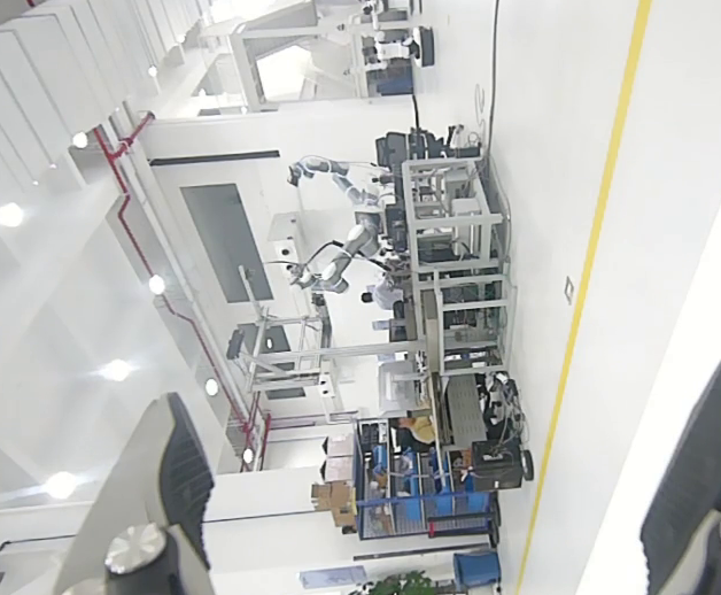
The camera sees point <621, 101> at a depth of 2.05 m.
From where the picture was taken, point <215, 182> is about 6.45 m away.
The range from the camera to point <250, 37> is 6.05 m.
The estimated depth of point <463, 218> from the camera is 3.94 m.
